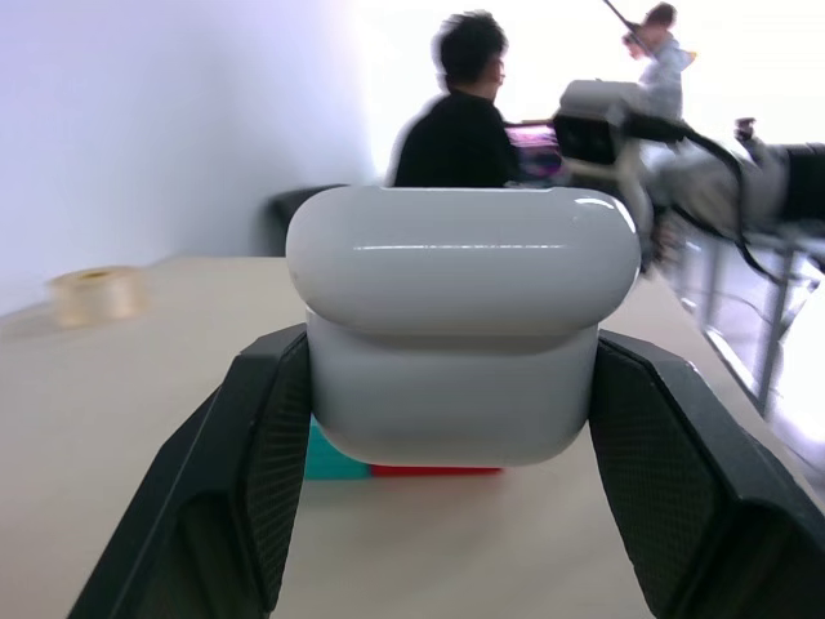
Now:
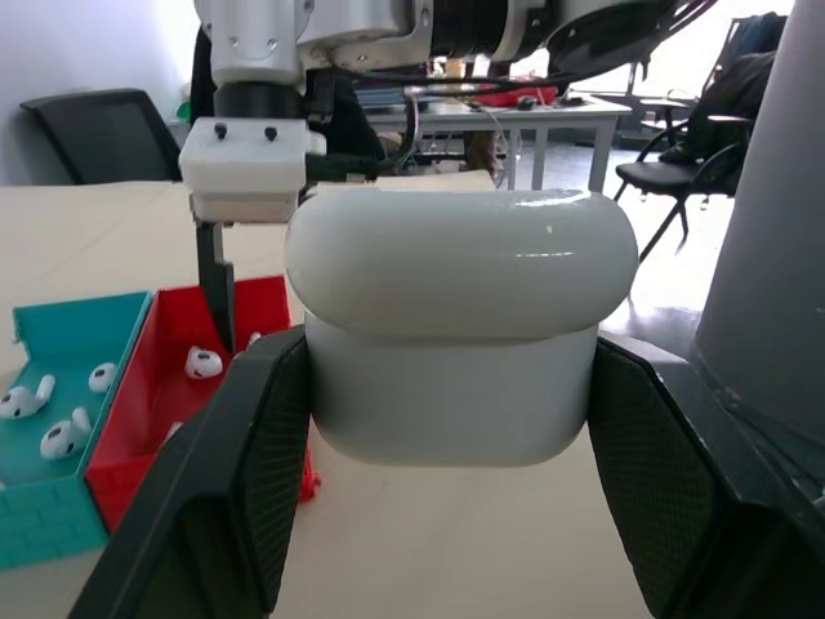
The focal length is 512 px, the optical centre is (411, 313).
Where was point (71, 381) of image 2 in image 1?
hidden
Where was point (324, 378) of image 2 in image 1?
on the gripper
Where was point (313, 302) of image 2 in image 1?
on the gripper
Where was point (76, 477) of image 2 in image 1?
hidden
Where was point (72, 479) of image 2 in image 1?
hidden
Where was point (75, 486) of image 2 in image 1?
hidden
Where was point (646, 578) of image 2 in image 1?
on the gripper
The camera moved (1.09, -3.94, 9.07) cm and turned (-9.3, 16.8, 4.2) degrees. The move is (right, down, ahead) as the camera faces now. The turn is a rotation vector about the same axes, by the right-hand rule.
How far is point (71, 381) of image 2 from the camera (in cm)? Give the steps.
Same point in image 1: hidden, so can't triangulate
Depth by eye ≈ 34.2 cm
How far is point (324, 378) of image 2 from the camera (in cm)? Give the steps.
Same point in image 1: it moves with the camera, so can't triangulate
Depth by eye ≈ 8.8 cm
